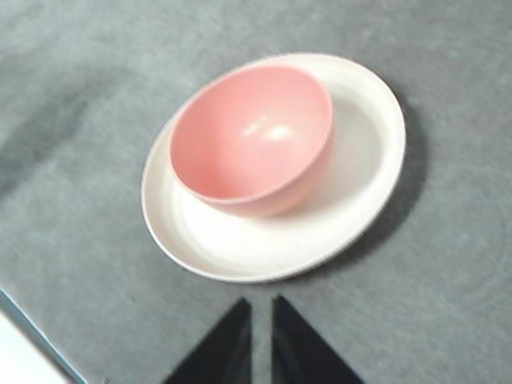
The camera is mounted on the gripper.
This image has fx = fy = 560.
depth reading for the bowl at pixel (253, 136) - 43.6 centimeters
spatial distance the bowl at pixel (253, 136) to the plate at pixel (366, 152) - 9.1 centimeters
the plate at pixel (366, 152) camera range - 39.9 centimeters
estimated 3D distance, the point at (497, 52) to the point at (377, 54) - 9.1 centimeters
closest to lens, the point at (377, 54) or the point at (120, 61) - the point at (377, 54)
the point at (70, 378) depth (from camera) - 39.9 centimeters
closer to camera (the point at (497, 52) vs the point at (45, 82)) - the point at (497, 52)
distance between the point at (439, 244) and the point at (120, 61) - 38.0 centimeters
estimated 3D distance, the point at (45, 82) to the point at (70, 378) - 33.5 centimeters
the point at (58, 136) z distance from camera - 54.6 centimeters
